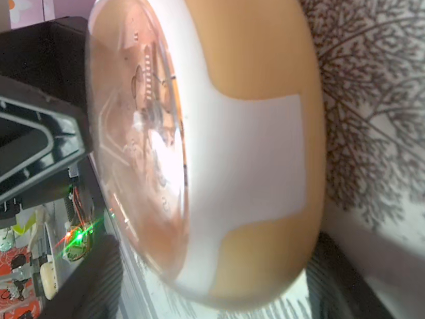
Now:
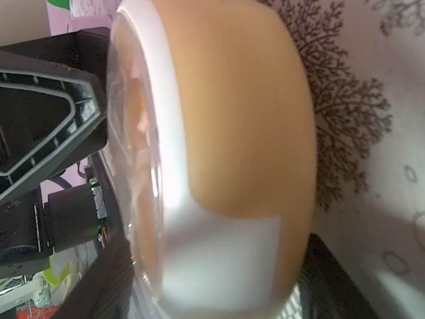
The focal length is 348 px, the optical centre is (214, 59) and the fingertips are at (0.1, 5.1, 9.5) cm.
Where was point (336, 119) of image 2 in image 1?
[411, 125]
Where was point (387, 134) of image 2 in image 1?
out of view
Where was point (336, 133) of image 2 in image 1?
[408, 143]
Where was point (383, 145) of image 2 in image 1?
out of view
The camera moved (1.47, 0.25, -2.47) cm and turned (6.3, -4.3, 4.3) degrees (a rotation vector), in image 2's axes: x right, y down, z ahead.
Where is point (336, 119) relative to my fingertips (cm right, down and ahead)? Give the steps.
Same point in image 1: (411, 125)
Lens distortion: small
With the camera's turn undone = (411, 125) rotated by (-6.3, 4.3, -4.3) degrees = (459, 153)
Shift in x = 459 - 336 = 123 px
Pixels from centre = 459 - 214 = 245 px
Depth = (focal length * move right - pixels from centre * move ahead) / shift = (348 * 1.47 - 245 * (-2.47)) / 123 = (511.56 - (-605.15)) / 123 = 1116.71 / 123 = 9.1 cm
Right of the camera ≈ 3.2 cm
Down from the camera ≈ 1.4 cm
Offset = (right, down, depth) - fingertips = (3.2, 1.4, 9.1) - (0.1, 5.1, 9.5) = (3.1, -3.7, -0.4) cm
Between the fingers? no
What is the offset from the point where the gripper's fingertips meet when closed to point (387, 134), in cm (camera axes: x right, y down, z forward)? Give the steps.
Same point in image 1: out of view, so can't triangulate
Estimated depth ≈ 7.9 cm
Right of the camera = (x - centre x) * depth / focal length = (387 - 214) * 7.9 / 348 = 3.9 cm
Down from the camera = (y - centre y) * depth / focal length = (134 - 59) * 7.9 / 348 = 1.7 cm
Offset = (right, down, depth) - fingertips = (3.9, 1.7, 7.9) - (0.1, 5.1, 9.5) = (3.8, -3.4, -1.6) cm
Between the fingers? no
